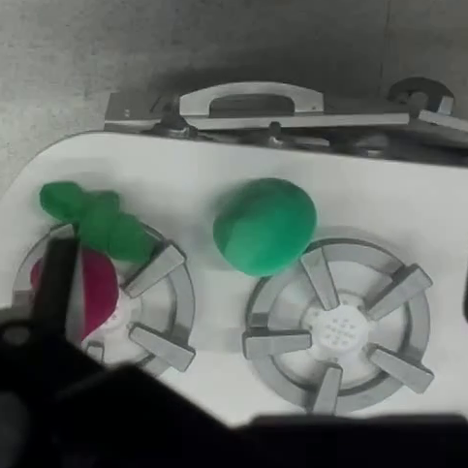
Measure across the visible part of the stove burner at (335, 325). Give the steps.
Actual span ~ 13.4 cm
Edge pixels: (247, 326), (429, 324)
Apparent span = sqrt((429 - 247)**2 + (326 - 324)**2) = 182 px
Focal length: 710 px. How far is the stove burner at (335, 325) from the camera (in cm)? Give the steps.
Depth = focal length * actual span / apparent span = 710 * 13.4 / 182 = 52.3 cm
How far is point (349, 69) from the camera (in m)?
0.975
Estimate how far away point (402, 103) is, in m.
0.639
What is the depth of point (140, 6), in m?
0.956
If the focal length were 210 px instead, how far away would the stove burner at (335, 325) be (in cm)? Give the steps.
Depth = focal length * actual span / apparent span = 210 * 13.4 / 182 = 15.5 cm
